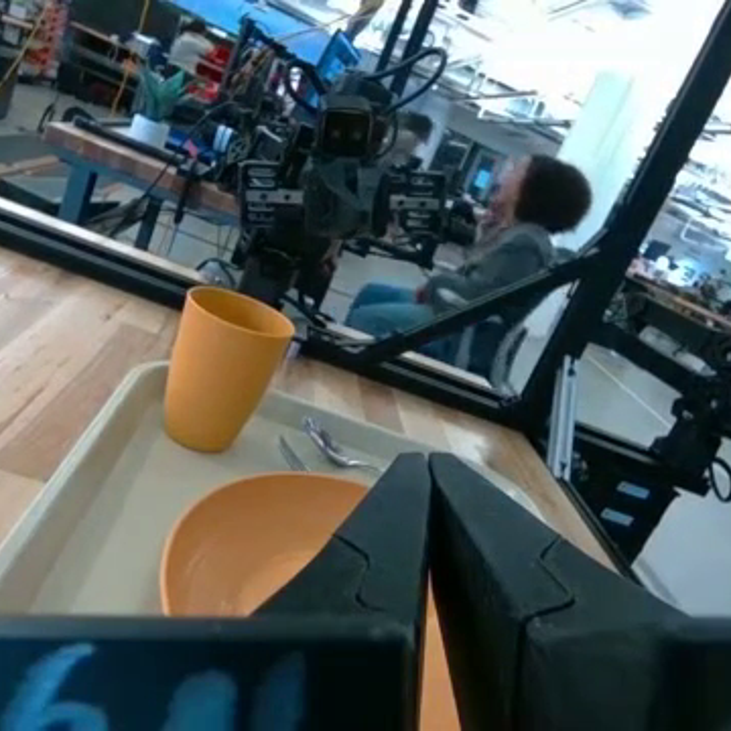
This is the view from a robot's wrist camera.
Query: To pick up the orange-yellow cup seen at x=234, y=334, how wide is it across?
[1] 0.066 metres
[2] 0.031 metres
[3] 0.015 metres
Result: 1
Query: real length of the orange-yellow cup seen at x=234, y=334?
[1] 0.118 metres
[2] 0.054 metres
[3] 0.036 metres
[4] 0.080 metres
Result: 1
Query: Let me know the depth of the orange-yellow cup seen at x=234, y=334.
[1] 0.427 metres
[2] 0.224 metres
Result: 1
